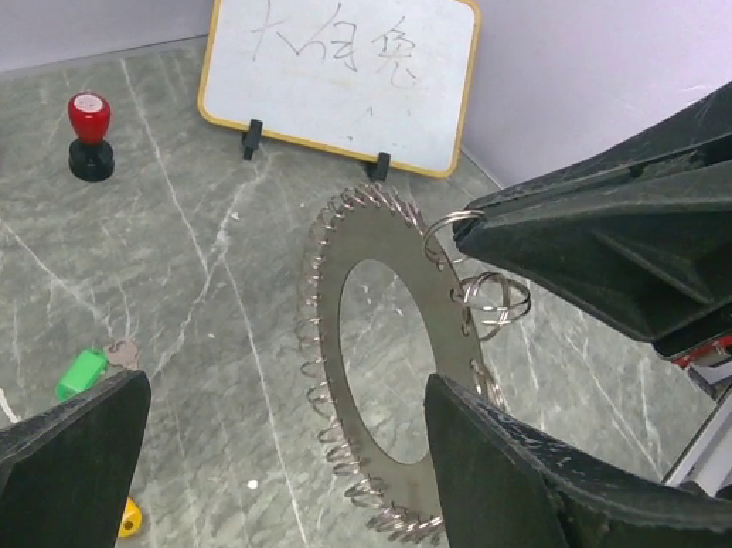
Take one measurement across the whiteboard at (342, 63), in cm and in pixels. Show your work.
Actual span ~ 29.8 cm
Endpoints: (208, 39), (467, 86)
Span in the image = sqrt((467 - 208)**2 + (86 - 39)**2) = 263 px
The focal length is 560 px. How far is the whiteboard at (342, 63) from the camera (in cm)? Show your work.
Depth = focal length * actual span / span in the image = 560 * 29.8 / 263 = 63.5 cm
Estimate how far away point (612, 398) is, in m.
0.567
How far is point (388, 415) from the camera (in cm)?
48.2
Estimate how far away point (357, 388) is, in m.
0.487
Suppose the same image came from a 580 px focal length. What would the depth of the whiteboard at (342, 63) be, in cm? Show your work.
Depth = focal length * actual span / span in the image = 580 * 29.8 / 263 = 65.7 cm
